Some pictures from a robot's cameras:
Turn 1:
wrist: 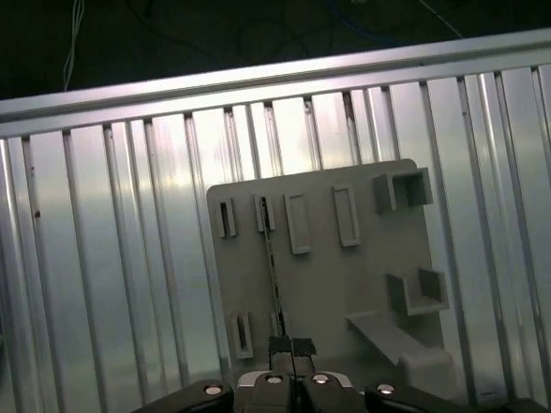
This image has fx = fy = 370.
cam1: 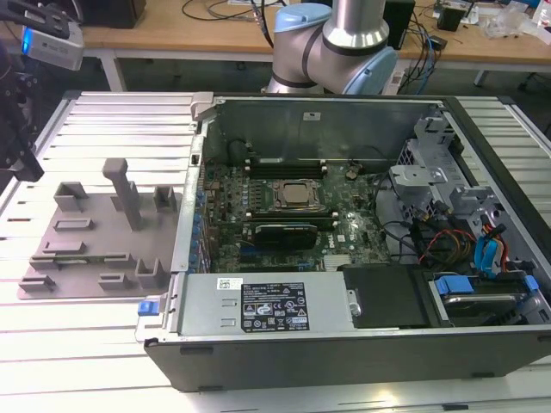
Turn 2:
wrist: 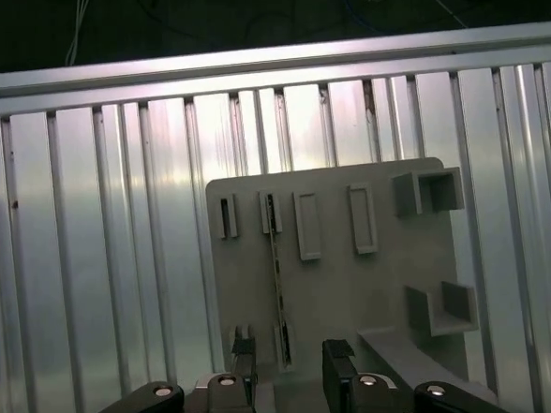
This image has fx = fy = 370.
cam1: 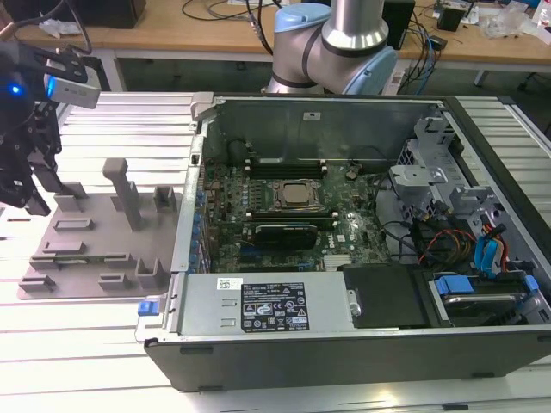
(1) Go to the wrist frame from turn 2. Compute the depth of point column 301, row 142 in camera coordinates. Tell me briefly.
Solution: 327 millimeters.
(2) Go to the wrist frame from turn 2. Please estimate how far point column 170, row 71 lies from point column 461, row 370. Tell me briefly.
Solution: Just about 361 millimeters.
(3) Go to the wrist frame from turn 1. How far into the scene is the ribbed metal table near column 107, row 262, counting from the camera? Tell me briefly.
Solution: The depth is 351 millimeters.
